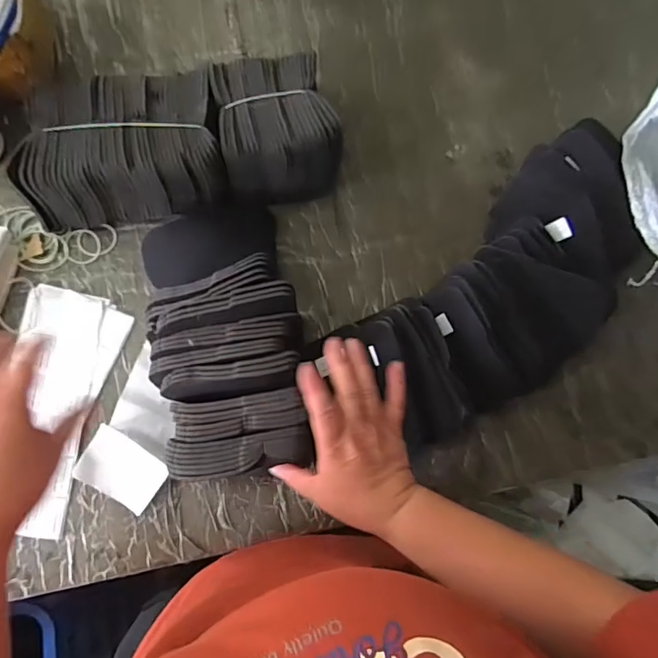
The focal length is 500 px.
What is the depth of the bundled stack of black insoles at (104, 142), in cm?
53.8
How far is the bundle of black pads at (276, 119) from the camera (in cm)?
54.8
